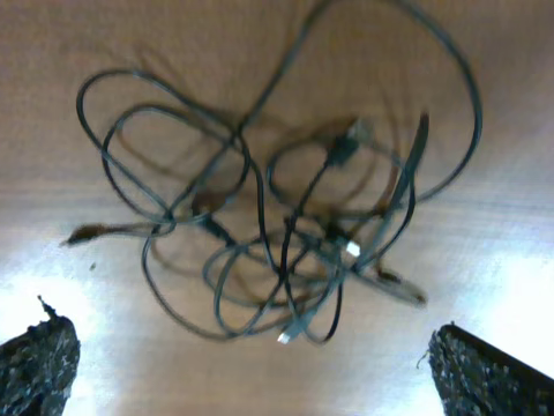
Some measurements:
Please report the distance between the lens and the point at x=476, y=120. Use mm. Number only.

241

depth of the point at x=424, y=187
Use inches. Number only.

10.1

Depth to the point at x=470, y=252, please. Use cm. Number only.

27.1

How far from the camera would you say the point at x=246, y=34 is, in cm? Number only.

22.9

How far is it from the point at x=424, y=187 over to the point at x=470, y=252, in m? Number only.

0.061

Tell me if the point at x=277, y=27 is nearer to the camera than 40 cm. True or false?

true

